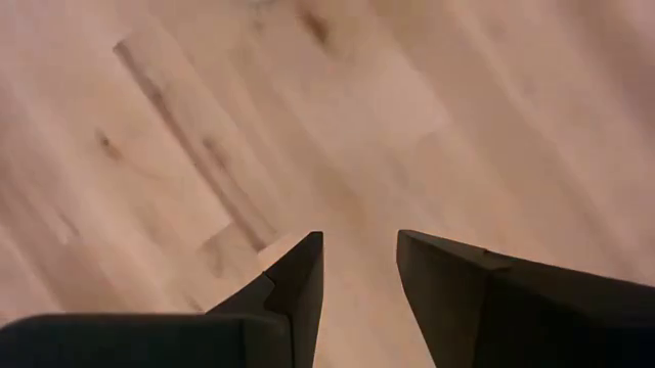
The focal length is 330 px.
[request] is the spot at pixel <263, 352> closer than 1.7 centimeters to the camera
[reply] no
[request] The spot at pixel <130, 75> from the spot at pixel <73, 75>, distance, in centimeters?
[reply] It's about 4.9 centimeters.
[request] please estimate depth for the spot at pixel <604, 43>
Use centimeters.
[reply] 22.1 centimeters, roughly.
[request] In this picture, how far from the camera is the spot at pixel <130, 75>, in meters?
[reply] I'd say 0.257 meters.
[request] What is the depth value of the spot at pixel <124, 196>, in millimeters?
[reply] 266 millimeters from the camera.
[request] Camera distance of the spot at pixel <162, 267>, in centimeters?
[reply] 26.8 centimeters or so.
